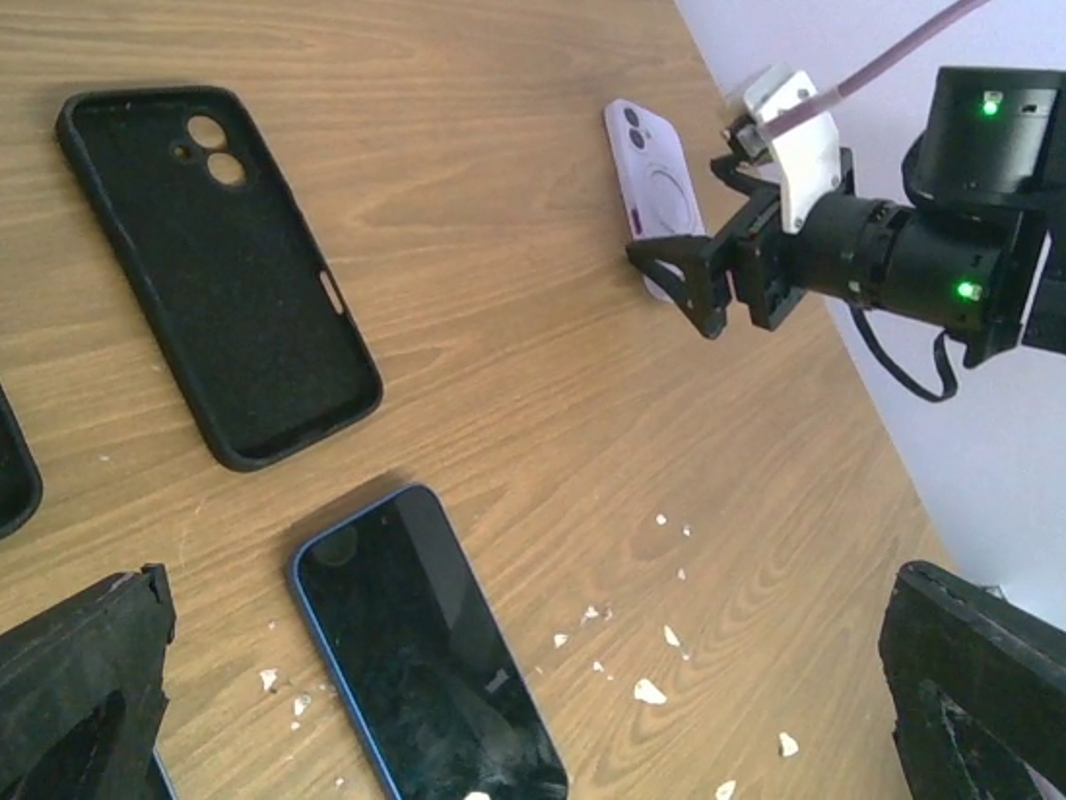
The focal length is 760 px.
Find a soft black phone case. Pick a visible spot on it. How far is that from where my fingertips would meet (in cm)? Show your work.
Where the fingertips would meet: pixel (523, 615), depth ~ 9.5 cm
Soft black phone case: pixel (224, 266), depth ~ 29.4 cm
Ahead = object depth - fingertip depth = 29.4 - 9.5 = 19.9 cm
Right of the fingertips ~ -11.4 cm
Down from the fingertips ~ -6.3 cm
Straight-line distance = sqrt(ahead**2 + right**2 + down**2) = sqrt(19.9**2 + (-11.4)**2 + (-6.3)**2) = 23.8 cm
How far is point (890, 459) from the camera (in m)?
0.662
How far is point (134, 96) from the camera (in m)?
0.288
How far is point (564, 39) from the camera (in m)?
0.538
